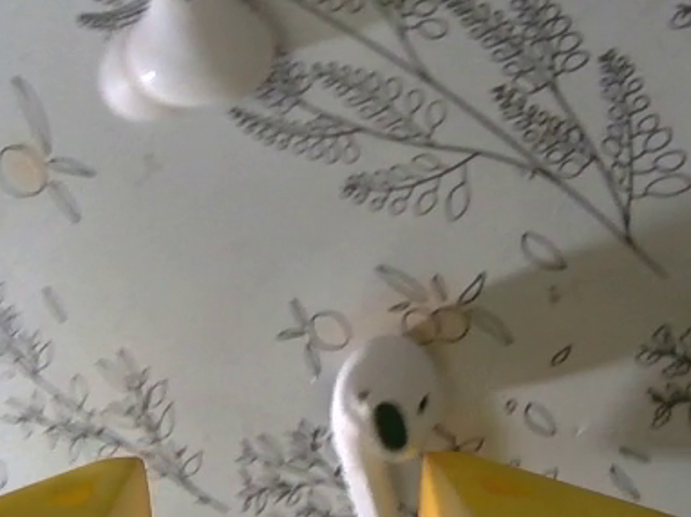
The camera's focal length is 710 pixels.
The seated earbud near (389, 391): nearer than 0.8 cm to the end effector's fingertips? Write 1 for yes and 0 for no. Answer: 0
